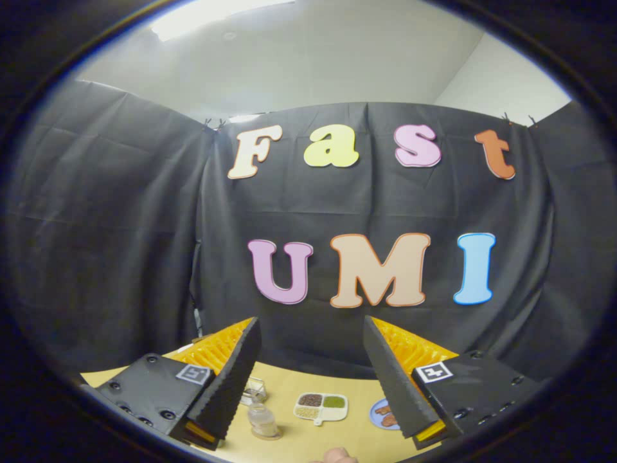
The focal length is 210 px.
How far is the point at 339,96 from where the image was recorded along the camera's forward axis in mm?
998

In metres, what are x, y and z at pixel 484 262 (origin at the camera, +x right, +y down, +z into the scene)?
(0.623, 0.120, 0.552)

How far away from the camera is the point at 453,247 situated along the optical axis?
609 mm

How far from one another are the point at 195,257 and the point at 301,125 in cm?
95.7

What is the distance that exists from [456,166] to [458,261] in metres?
0.411

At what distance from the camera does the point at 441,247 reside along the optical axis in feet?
2.052

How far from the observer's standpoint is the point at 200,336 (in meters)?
0.968

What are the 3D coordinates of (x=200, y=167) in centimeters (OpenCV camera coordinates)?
(-64.6, -44.3, 109.8)

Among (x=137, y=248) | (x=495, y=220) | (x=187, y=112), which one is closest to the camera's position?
(x=495, y=220)

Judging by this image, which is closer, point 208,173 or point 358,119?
point 358,119

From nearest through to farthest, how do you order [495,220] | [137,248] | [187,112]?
1. [495,220]
2. [137,248]
3. [187,112]

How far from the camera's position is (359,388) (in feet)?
1.677

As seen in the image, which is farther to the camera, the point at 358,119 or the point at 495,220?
the point at 358,119

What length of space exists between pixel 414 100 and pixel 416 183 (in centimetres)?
70.1

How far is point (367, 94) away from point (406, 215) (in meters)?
0.886

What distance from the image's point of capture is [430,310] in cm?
60.6

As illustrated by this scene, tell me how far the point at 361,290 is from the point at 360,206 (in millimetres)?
350

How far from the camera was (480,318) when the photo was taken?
51.3 cm

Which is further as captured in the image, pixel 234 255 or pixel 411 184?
pixel 234 255

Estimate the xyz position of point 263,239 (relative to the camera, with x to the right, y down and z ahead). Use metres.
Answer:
(-0.195, 0.039, 0.897)

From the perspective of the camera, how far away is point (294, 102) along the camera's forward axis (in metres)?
1.099

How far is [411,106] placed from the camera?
71.3 cm

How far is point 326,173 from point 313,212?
0.616 ft
